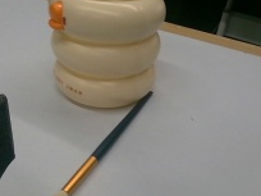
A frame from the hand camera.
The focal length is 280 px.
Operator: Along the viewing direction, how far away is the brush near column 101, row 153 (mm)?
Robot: 209 mm, roughly.
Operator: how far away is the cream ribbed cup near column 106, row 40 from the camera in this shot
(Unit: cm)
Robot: About 21.6 cm from the camera.
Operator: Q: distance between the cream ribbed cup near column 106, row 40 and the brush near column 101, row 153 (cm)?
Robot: roughly 8.7 cm
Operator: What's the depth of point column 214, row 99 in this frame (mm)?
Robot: Depth: 291 mm.
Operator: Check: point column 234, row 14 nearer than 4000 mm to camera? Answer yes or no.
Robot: Yes
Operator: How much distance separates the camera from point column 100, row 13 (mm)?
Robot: About 206 mm from the camera.
